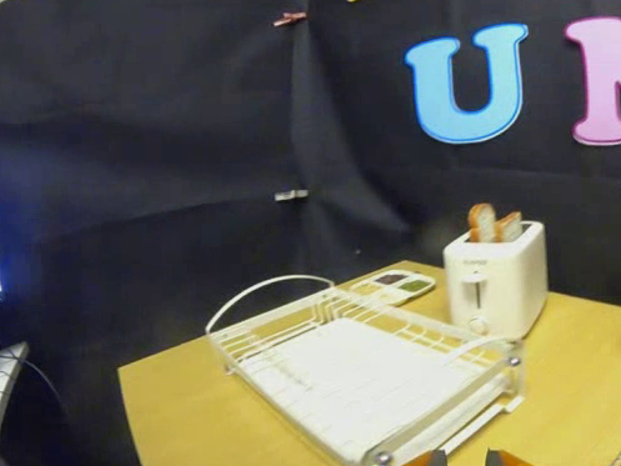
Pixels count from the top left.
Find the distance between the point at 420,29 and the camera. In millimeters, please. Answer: 871 mm.
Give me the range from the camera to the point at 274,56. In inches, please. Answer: 47.6 in.
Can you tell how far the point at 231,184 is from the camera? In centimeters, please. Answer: 118.9 cm.
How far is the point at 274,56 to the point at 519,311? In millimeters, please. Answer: 1132 mm.
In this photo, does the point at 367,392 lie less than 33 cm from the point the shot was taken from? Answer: No.
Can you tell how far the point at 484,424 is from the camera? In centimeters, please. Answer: 38.3 cm.
